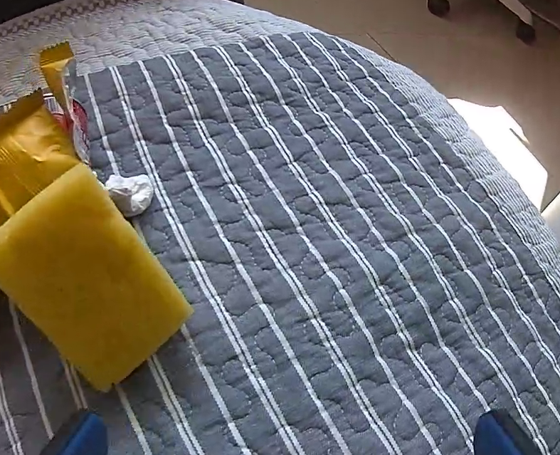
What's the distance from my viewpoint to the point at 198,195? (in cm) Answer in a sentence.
The distance from the camera to the point at 198,195 is 24.8cm.
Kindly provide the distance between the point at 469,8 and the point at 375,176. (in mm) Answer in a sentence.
The straight-line distance between the point at 469,8 and the point at 375,176 is 1135mm.
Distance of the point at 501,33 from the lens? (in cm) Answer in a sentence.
Measured from the camera, the point at 501,33 is 104.3cm away.
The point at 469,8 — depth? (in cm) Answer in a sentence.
Seen from the camera, the point at 469,8 lies at a depth of 108.7cm.
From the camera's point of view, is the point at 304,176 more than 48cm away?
no
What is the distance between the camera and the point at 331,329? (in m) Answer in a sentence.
Looking through the camera, the point at 331,329 is about 0.213m away.
